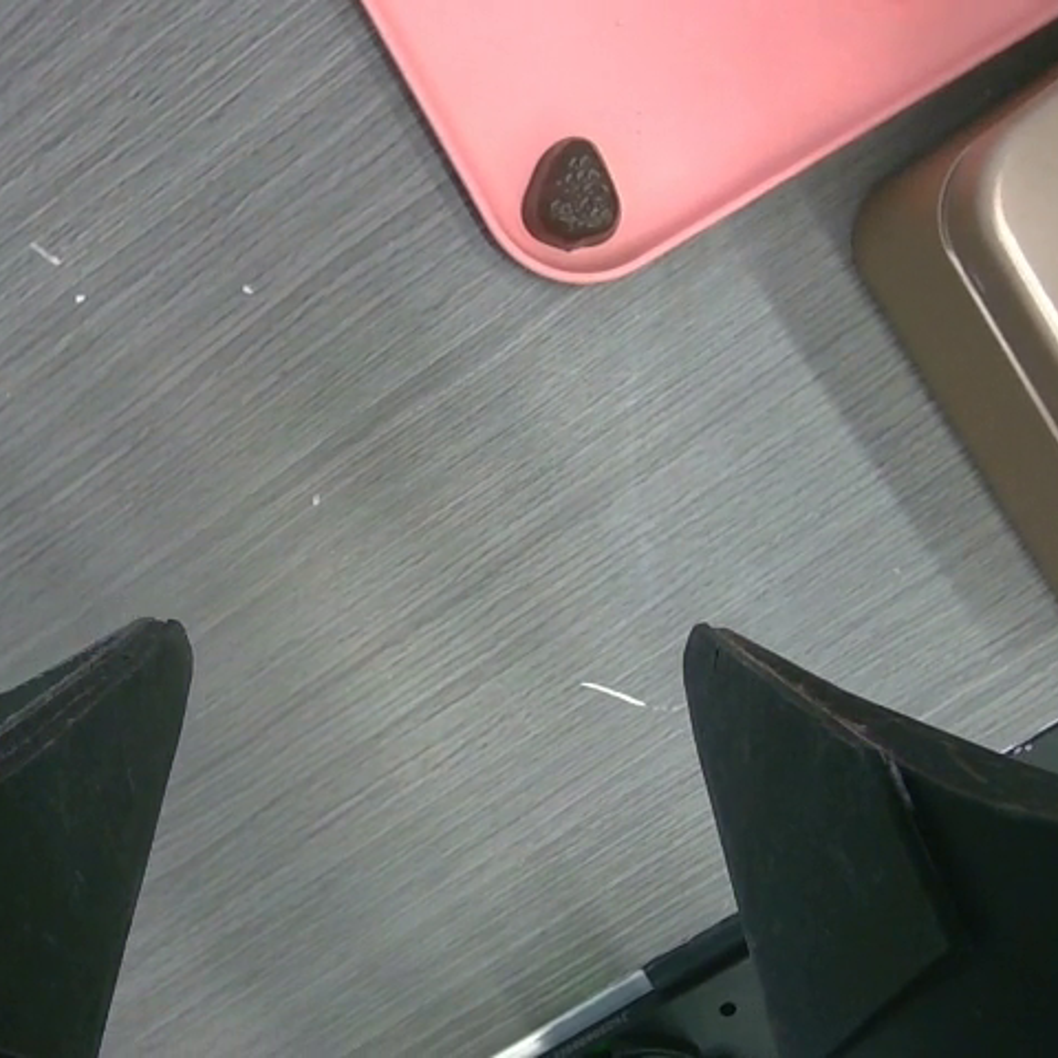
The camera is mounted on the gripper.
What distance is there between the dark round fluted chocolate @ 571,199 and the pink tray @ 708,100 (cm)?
5.7 cm
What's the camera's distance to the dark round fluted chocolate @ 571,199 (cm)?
26.1 cm
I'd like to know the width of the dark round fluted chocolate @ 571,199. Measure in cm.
2.9 cm
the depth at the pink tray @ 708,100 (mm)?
269 mm
